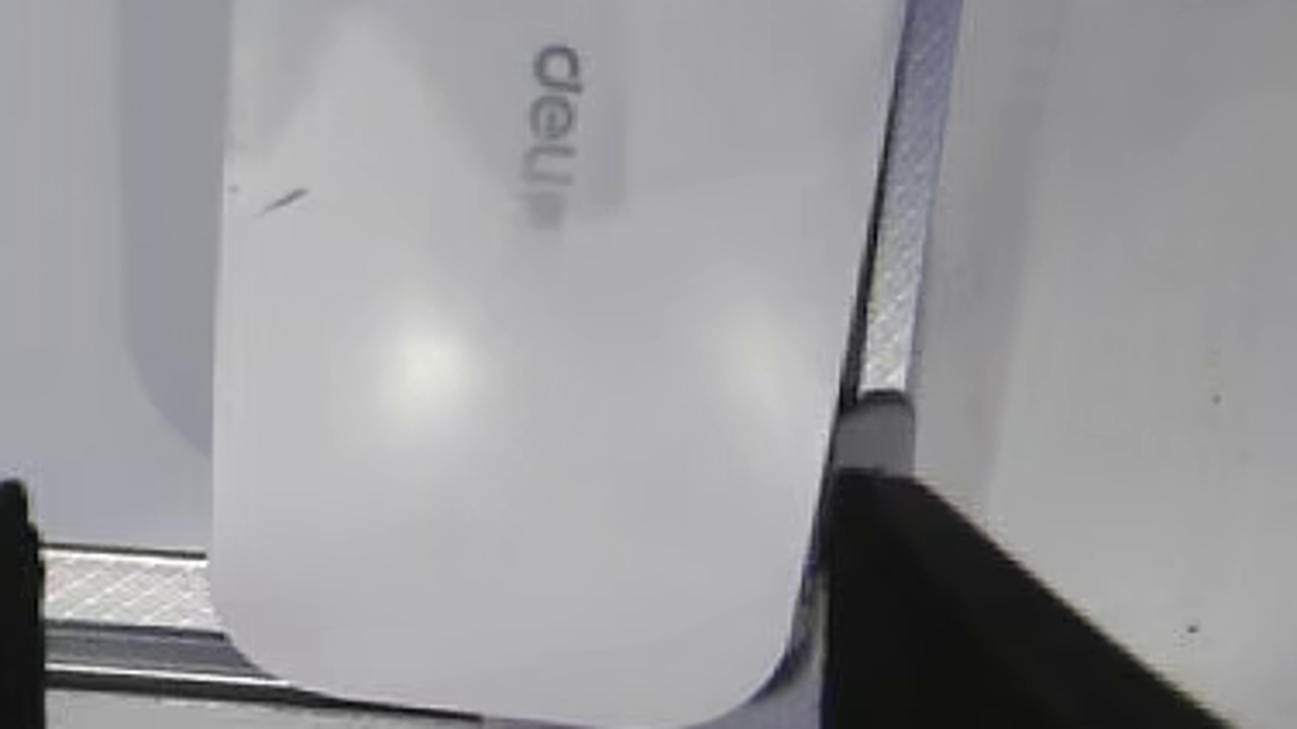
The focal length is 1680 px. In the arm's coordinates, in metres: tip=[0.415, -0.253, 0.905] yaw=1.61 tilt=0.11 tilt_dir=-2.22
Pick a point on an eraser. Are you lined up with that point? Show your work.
Eraser: at (569, 128)
Spot straight below the gripper: (452, 333)
Offset right in the picture ≈ 0.011 m
Offset up in the picture ≈ 0.022 m
Picture right, in the arm's axes = (cos(yaw), sin(yaw)) = (cos(1.61), sin(1.61)) = (-0.039, 0.999)
Picture up, in the arm's axes = (-sin(yaw), cos(yaw)) = (-0.999, -0.039)
Move = offset right × picture right + offset up × picture up = 0.011 × (-0.039, 0.999) + 0.022 × (-0.999, -0.039) = (-0.022, 0.010) m
New position = tip + move = (0.415, -0.253) + (-0.022, 0.010) = (0.393, -0.243) m
Length of the move = √((-0.022)² + 0.010²) = 0.024 m
Lined up (within 0.02 m)? 0.024 ≥ 0.02, so no
